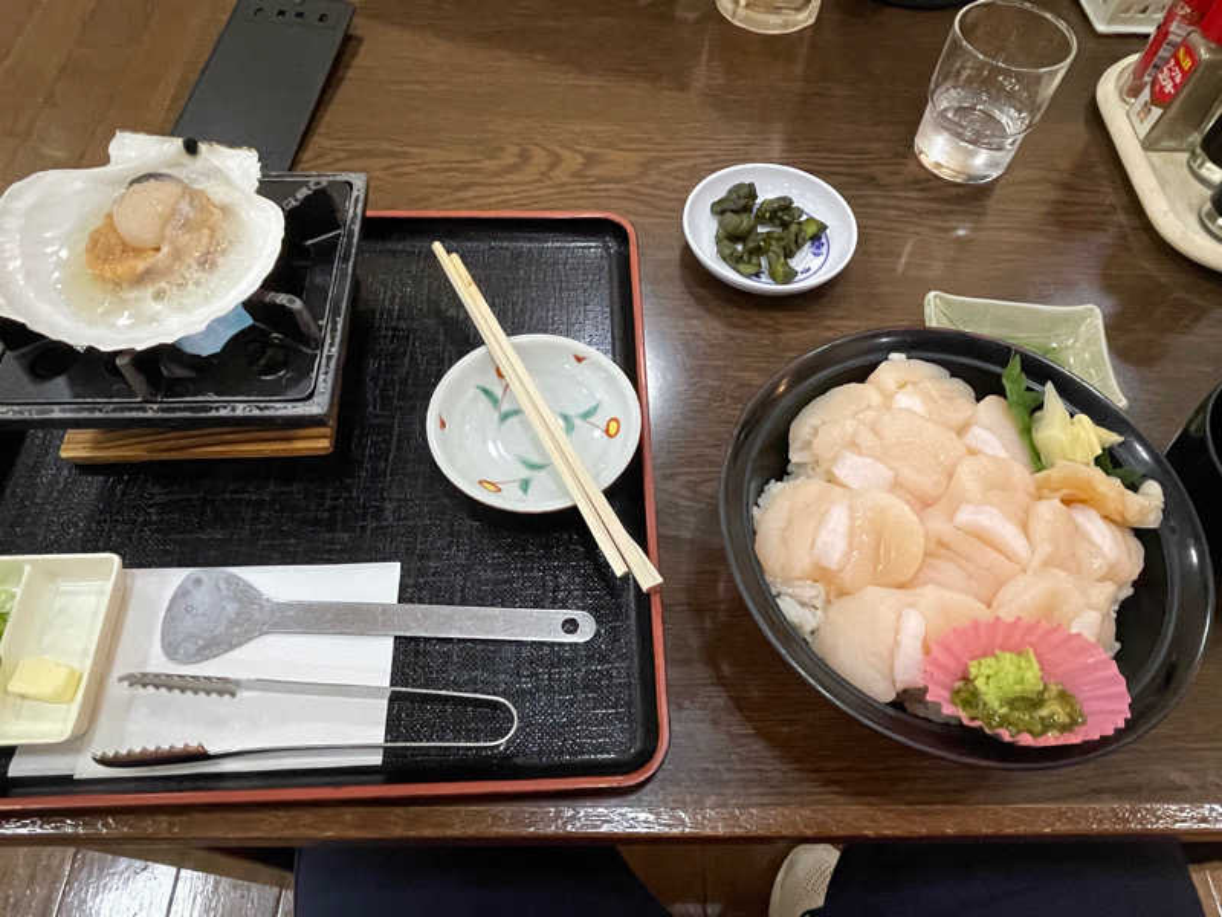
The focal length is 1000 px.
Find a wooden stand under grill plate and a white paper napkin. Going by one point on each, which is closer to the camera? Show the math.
Wooden stand under grill plate: at (194, 443), depth ≈ 50.4 cm
White paper napkin: at (242, 662), depth ≈ 45.0 cm
Depths: 45.0 < 50.4
Answer: white paper napkin
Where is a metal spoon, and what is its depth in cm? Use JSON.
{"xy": [254, 613], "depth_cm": 45.8}
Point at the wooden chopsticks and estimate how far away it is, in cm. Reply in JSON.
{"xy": [552, 431], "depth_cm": 50.0}
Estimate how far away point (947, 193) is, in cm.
63.3
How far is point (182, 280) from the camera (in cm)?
48.0
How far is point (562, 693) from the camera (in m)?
0.45
